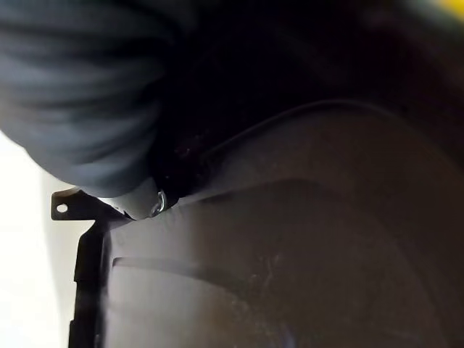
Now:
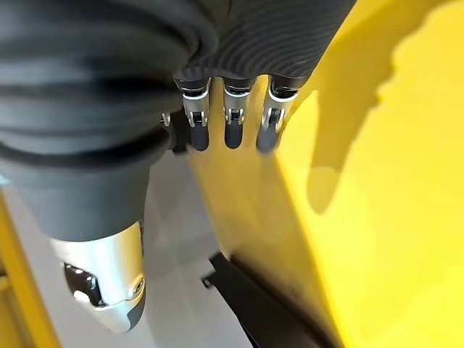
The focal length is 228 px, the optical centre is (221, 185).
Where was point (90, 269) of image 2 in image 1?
moved
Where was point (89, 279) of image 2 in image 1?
moved
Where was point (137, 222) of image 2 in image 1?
on the gripper
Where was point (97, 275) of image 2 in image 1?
moved
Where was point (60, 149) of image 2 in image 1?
moved
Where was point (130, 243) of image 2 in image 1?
on the gripper
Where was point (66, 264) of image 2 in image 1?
on the gripper
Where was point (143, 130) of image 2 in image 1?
on the gripper
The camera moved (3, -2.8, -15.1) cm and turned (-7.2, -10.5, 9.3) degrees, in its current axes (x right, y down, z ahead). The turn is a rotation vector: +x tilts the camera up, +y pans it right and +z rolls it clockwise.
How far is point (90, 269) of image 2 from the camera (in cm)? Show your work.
Same point in image 1: it moved, so can't triangulate
Estimated depth ≈ 7.7 cm
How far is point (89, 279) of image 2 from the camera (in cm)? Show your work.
Same point in image 1: it moved, so can't triangulate
Estimated depth ≈ 7.9 cm
